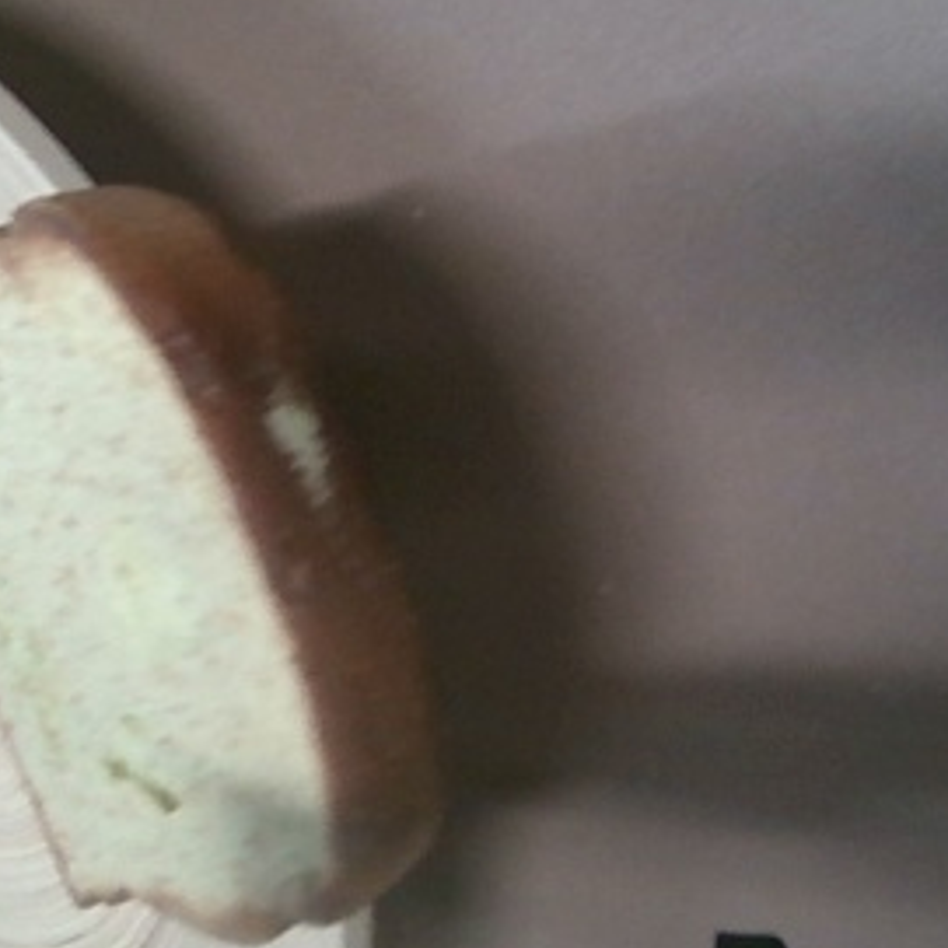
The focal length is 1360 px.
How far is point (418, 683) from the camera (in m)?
0.173
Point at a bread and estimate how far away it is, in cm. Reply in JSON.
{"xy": [159, 645], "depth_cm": 19.0}
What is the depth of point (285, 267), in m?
0.241
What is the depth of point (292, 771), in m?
0.173
